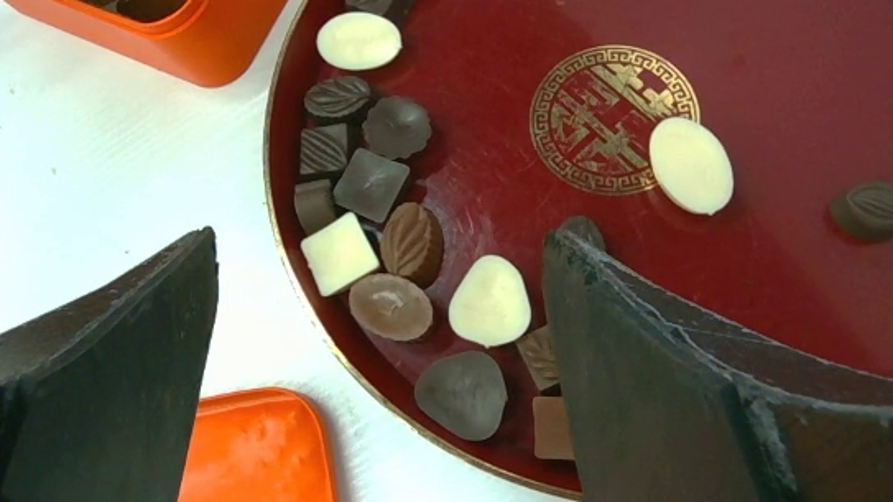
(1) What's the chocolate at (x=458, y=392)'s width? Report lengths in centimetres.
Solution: I'd estimate 3.2 cm.
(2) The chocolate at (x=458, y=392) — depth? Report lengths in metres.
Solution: 0.265 m or so.
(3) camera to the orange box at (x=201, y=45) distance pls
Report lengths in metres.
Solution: It's roughly 0.337 m from the lens.
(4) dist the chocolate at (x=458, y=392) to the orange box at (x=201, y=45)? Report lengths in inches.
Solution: 7.7 in
